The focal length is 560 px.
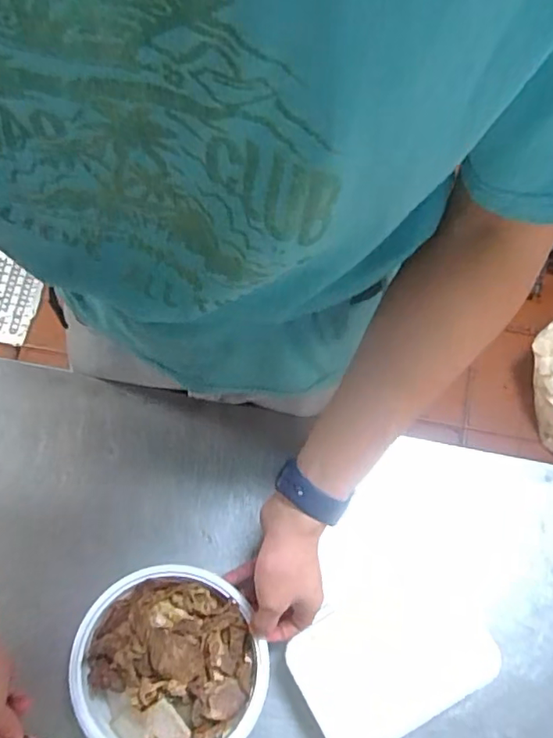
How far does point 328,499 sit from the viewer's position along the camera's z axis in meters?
0.418

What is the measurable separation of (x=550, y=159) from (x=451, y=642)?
1.259ft

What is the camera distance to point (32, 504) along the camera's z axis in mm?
564

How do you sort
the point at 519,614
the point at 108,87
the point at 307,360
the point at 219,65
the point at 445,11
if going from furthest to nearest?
the point at 519,614 > the point at 307,360 > the point at 108,87 > the point at 219,65 > the point at 445,11

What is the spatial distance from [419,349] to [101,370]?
1.150 ft

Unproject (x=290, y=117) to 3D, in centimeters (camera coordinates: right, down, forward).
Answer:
(0.6, -10.0, 24.2)

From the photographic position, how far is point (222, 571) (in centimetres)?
54.2

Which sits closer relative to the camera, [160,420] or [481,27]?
[481,27]

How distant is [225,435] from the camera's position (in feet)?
1.979

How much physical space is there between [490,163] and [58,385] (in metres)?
0.495

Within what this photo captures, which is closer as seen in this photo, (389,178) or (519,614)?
(389,178)

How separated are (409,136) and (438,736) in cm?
50.3

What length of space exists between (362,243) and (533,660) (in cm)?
44.2

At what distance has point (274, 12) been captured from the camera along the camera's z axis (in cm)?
21.0

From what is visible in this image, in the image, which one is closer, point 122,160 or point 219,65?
point 219,65

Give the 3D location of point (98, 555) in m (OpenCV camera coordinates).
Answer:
(-0.185, 0.194, 0.554)

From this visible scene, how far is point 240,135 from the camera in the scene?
260 millimetres

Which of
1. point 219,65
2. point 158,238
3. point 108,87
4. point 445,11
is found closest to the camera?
point 445,11

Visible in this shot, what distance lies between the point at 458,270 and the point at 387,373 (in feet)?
0.263

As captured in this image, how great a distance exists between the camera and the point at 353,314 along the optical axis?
44.0 centimetres

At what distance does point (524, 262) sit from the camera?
0.351m

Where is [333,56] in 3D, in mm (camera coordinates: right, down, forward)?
(20, -109, 216)

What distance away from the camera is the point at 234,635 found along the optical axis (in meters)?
0.475
